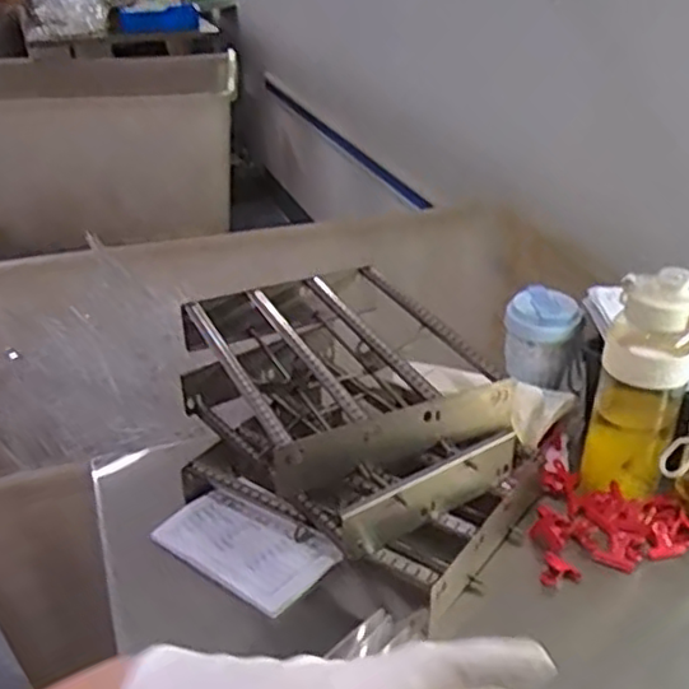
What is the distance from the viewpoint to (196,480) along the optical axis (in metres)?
0.85

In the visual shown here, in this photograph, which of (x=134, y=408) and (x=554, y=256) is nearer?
(x=134, y=408)

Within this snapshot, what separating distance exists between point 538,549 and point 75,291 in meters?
0.92

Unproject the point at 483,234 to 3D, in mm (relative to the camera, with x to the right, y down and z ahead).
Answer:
(326, -255, 1916)

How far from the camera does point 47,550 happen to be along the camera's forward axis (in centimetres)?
113.3

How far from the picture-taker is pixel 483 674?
0.942 feet

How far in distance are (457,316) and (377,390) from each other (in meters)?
1.20

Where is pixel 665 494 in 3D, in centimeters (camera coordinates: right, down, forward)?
(34.4, 16.2, 85.5)

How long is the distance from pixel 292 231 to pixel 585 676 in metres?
1.22

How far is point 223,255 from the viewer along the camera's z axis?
176.6 cm

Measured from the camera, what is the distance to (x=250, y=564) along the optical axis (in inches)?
30.85

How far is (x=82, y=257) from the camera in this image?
152.8cm

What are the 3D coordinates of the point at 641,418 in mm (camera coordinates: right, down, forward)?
(321, 81, 869)

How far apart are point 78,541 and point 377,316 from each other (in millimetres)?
540

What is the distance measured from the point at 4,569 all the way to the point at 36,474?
19.2cm

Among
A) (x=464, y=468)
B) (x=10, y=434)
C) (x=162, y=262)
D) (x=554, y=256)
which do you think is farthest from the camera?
(x=554, y=256)

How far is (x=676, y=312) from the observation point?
0.77m

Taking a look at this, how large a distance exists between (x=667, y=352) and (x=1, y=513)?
2.799 feet

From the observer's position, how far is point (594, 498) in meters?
0.86

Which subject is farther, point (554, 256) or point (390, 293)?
point (554, 256)

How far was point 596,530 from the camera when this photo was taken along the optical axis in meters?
0.83

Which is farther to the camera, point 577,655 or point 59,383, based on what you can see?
point 59,383

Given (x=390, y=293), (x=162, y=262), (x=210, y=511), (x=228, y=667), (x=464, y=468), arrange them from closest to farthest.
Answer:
1. (x=228, y=667)
2. (x=464, y=468)
3. (x=210, y=511)
4. (x=390, y=293)
5. (x=162, y=262)
